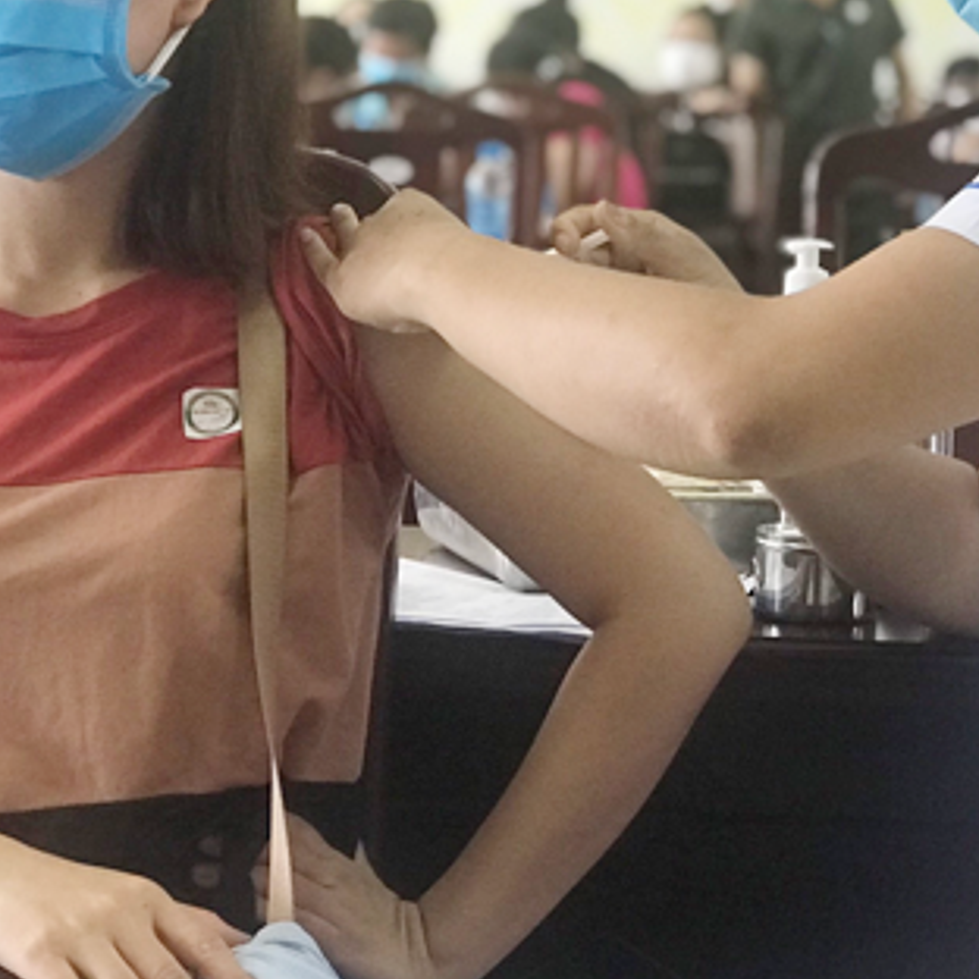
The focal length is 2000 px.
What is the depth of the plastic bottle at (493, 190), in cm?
423.6
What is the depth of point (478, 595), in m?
1.354
